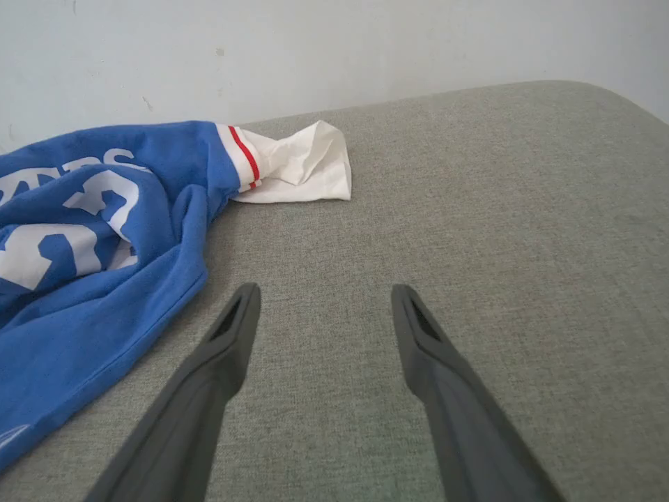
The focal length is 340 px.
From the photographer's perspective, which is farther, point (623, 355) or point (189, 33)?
point (189, 33)

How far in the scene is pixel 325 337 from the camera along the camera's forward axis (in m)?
0.174

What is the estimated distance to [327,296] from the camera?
0.622 feet

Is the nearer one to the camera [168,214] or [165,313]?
[165,313]

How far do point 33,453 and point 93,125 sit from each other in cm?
49.6

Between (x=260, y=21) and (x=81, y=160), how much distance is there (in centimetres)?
30.2

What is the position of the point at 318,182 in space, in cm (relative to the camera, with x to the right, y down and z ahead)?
(-1.3, -5.0, 25.3)

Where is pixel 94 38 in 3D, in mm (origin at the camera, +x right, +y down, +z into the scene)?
(-302, -267, 413)

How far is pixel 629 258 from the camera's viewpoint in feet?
0.632

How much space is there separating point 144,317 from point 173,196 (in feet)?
0.304

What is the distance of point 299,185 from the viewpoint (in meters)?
0.253

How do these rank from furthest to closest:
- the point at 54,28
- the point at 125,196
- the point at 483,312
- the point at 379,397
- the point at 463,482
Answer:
the point at 54,28
the point at 125,196
the point at 483,312
the point at 379,397
the point at 463,482

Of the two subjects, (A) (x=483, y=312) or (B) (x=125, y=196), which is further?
(B) (x=125, y=196)

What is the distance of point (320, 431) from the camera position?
0.148 metres

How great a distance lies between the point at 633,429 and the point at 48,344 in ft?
0.871

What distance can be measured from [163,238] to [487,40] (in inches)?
18.34

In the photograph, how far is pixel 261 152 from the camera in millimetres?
255

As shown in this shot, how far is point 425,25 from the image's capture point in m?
0.426

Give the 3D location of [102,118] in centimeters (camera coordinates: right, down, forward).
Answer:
(-34.2, -19.4, 49.1)

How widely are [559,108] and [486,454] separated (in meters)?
0.358

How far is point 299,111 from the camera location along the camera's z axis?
1.633 feet

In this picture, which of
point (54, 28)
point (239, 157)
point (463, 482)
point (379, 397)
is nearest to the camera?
point (463, 482)

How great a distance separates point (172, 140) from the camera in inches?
9.72
